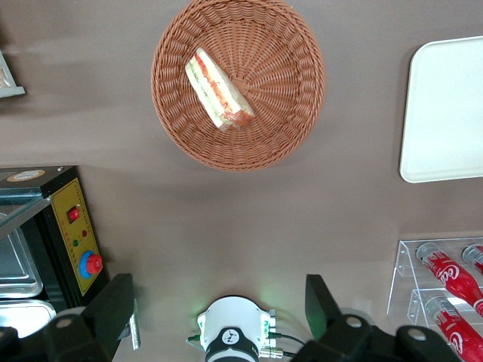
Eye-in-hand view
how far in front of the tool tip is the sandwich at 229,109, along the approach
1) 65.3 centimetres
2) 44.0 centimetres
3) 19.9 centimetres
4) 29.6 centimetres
4) 29.6 centimetres
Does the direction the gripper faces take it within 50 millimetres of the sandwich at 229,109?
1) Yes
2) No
2) No
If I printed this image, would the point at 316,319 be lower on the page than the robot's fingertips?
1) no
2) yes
2) yes
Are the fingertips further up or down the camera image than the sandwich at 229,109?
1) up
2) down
2) down
